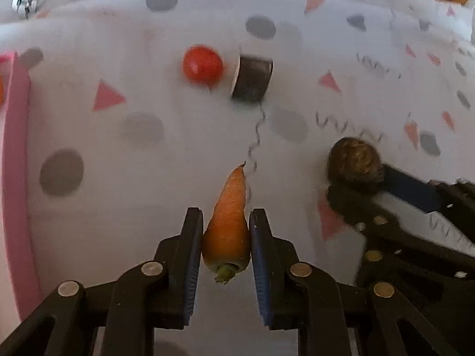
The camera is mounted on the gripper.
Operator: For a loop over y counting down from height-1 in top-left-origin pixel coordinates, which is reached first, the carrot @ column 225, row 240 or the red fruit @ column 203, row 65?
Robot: The carrot.
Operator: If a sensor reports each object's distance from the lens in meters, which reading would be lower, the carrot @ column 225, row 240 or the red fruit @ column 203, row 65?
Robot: The carrot.
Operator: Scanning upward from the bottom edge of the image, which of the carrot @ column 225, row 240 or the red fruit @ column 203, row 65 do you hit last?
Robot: The red fruit.
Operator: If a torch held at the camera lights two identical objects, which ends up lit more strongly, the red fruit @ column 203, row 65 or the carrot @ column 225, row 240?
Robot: The carrot.
